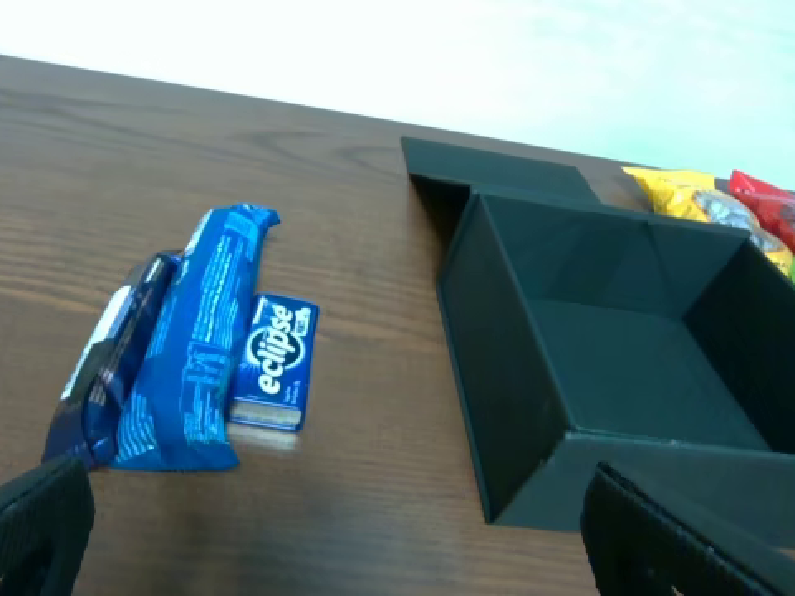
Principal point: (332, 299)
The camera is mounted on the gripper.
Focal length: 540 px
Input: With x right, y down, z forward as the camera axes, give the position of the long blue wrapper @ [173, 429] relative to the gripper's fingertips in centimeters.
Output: (-6.9, 2.3, 13.8)
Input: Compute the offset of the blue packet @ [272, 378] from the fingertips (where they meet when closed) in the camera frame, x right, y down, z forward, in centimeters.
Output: (-3.0, 0.7, 17.8)
